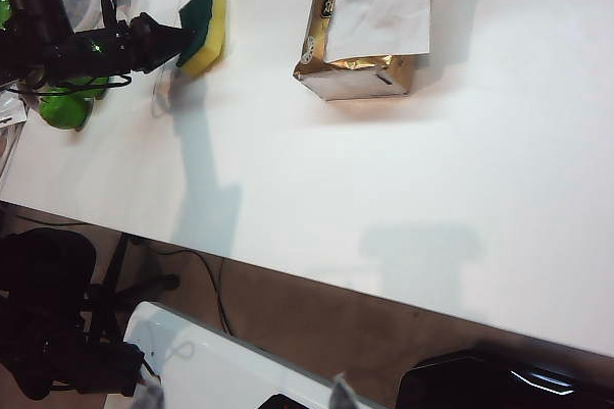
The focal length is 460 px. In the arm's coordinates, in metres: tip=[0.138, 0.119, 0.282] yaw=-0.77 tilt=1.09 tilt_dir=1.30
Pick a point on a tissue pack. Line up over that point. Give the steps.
Tissue pack: at (361, 77)
Going straight down, the gripper lands at: (576, 383)
Offset right in the image ≈ -0.112 m
Offset up in the image ≈ 0.239 m
Image right, in the arm's axes = (cos(yaw), sin(yaw)) = (cos(-0.77), sin(-0.77)) = (0.718, -0.696)
Image up, in the arm's axes = (-sin(yaw), cos(yaw)) = (0.696, 0.718)
Move = offset right · image right + offset up · image up = -0.112 · (0.718, -0.696) + 0.239 · (0.696, 0.718) = (0.086, 0.250) m
Goal = tip + move = (0.138, 0.119) + (0.086, 0.250) = (0.224, 0.369) m
Distance to move = √(0.086² + 0.250²) = 0.264 m
Already lined up (within 0.02 m)? 0.264 ≥ 0.02, so no
